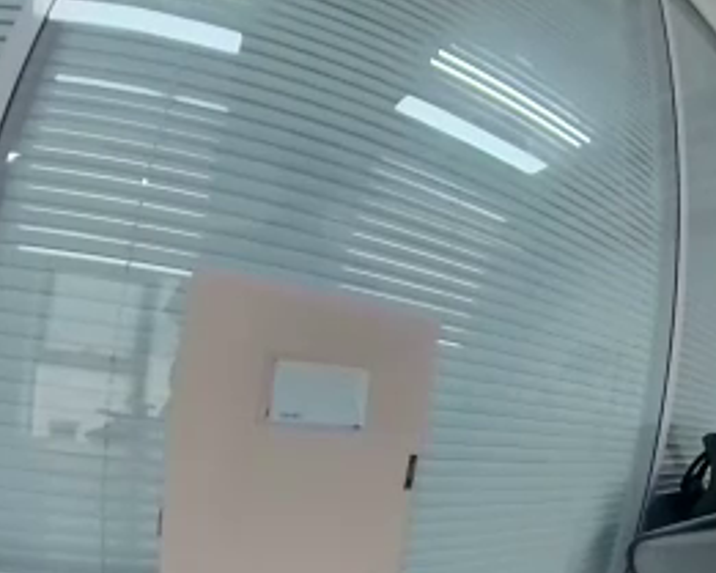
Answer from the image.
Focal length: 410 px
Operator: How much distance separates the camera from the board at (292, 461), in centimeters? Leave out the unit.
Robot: 34.2
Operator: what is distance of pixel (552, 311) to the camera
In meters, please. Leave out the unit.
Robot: 0.619
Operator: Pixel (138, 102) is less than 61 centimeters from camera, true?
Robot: Yes
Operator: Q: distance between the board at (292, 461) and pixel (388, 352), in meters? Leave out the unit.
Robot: 0.137
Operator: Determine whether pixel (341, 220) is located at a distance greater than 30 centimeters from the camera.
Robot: Yes
